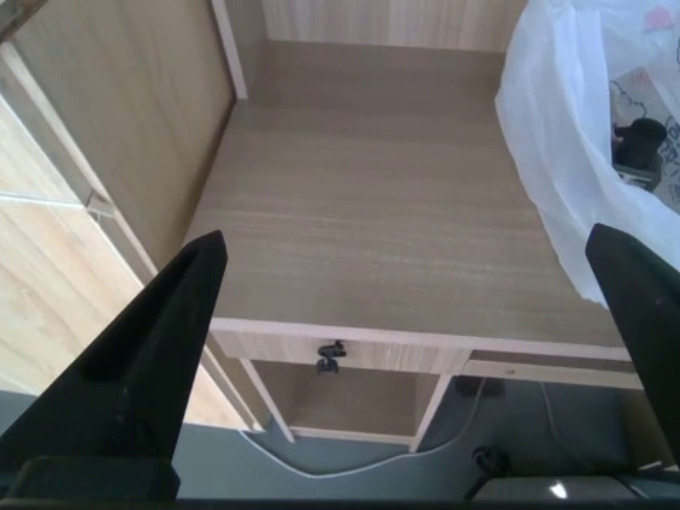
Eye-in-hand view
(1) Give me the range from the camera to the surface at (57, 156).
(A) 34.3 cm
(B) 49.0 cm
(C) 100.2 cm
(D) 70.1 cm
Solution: A
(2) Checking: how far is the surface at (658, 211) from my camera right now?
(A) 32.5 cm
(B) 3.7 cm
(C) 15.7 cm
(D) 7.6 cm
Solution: A
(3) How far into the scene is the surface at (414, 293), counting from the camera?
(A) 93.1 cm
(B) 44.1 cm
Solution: B
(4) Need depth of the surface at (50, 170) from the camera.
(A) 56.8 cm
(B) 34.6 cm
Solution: B
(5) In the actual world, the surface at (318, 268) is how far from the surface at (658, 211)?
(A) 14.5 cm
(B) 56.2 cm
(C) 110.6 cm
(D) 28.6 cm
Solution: D
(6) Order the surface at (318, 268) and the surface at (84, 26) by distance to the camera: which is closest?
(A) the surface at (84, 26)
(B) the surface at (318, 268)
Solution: A
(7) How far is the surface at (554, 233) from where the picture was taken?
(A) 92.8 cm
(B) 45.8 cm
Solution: B
